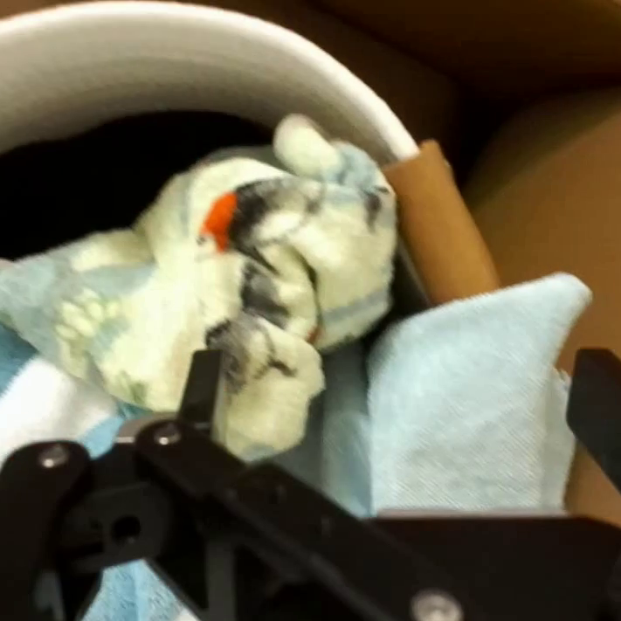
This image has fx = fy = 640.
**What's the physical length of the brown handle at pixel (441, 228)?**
roughly 6.0 centimeters

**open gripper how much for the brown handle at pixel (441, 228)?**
roughly 2.9 centimeters

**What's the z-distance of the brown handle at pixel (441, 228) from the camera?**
roughly 25.8 centimeters

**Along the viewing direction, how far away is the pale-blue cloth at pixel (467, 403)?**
roughly 26.2 centimeters

